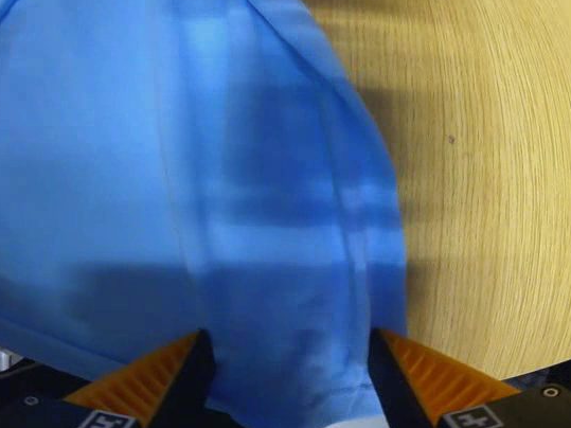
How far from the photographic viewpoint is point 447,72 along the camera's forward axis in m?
0.14

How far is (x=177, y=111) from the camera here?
135mm

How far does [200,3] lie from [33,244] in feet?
0.53

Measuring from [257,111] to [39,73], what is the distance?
13.0 cm

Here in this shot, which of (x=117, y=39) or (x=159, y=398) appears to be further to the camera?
(x=117, y=39)

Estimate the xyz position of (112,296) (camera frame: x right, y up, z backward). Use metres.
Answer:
(-0.078, -0.044, -0.138)

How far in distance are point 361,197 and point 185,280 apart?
0.08 metres

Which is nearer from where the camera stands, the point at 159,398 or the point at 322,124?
the point at 159,398

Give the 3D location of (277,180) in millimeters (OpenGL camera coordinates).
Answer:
(-3, 15, -135)

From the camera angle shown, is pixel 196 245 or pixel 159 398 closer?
pixel 159 398

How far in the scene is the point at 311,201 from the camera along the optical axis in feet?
0.44

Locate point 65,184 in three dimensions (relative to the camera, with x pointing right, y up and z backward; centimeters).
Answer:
(-10.5, 1.4, -13.8)

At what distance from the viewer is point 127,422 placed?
0.07 metres

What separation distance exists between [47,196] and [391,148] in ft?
0.54

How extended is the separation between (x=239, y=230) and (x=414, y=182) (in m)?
0.08

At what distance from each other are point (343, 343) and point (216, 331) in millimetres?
55

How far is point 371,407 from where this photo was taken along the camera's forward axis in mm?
137

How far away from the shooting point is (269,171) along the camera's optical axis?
0.442ft

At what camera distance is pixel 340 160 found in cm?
13.6

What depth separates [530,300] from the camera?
0.14 m

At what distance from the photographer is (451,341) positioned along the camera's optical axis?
0.14 metres
